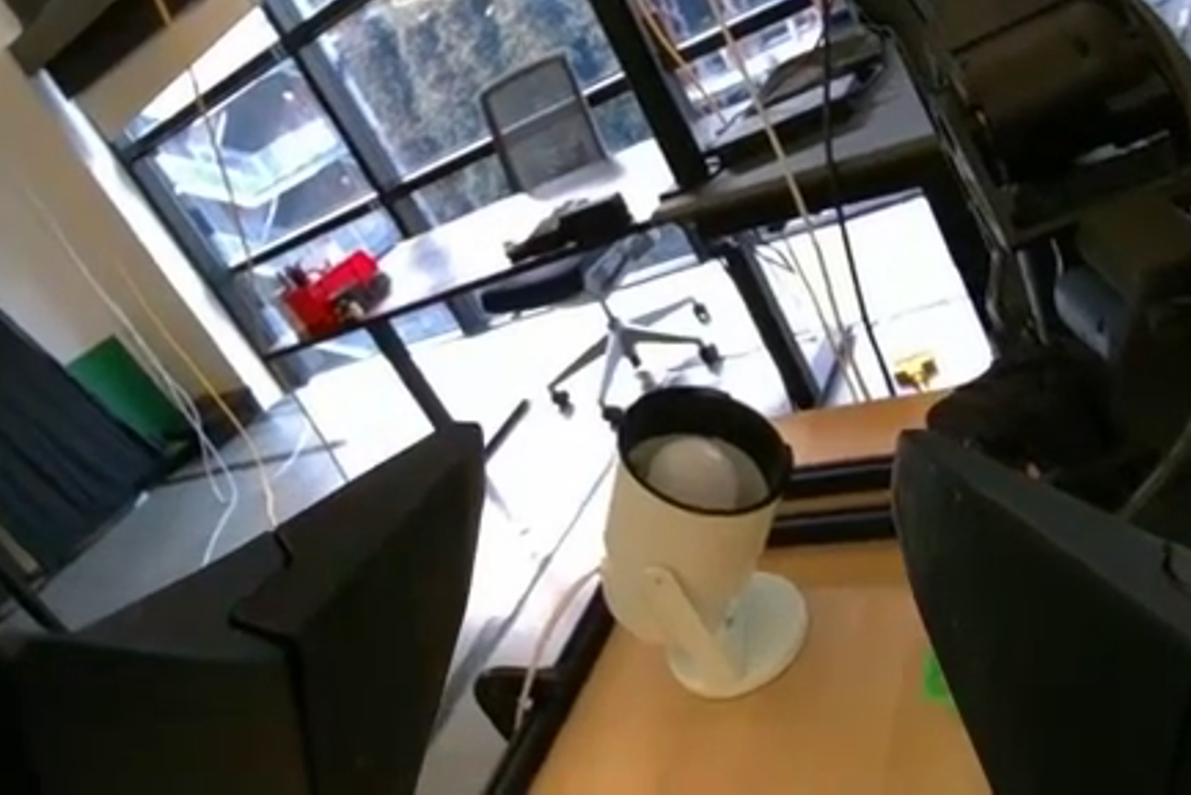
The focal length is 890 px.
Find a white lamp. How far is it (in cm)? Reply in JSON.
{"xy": [700, 482], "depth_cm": 54.4}
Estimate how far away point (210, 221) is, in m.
4.88
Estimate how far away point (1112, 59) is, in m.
0.31
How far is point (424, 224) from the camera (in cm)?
434.4
